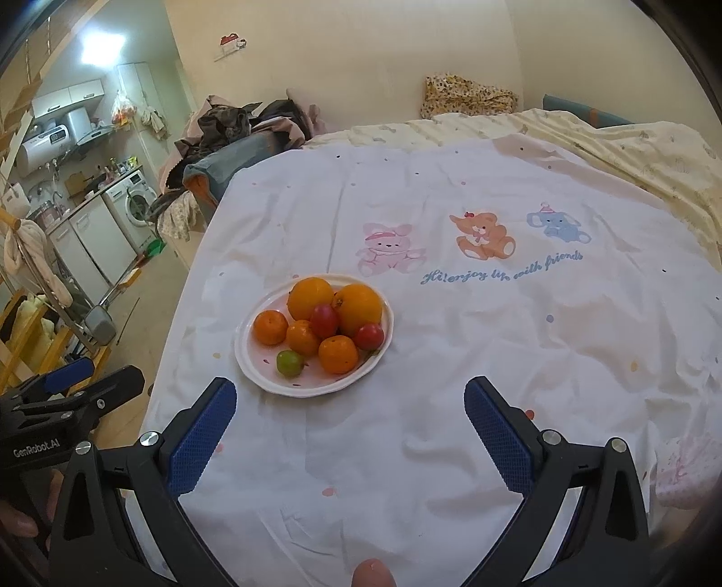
Distance of point column 319, row 233 from the lens (cm)? Answer in JSON.
Answer: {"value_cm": 51.2}
Distance of point column 266, row 261 from the lens (cm)? Answer in JSON.
Answer: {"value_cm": 47.5}
Distance of point column 388, row 348 from the lens (cm)? Answer in JSON.
Answer: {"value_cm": 30.9}
Distance of point column 527, row 398 from the lens (cm)? Answer in JSON.
Answer: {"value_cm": 21.8}
Distance of point column 326, row 114 from the lens (cm)? Answer in JSON.
Answer: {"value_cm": 133.4}
Distance of point column 140, row 182 from the lens (cm)? Answer in JSON.
Answer: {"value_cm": 205.9}
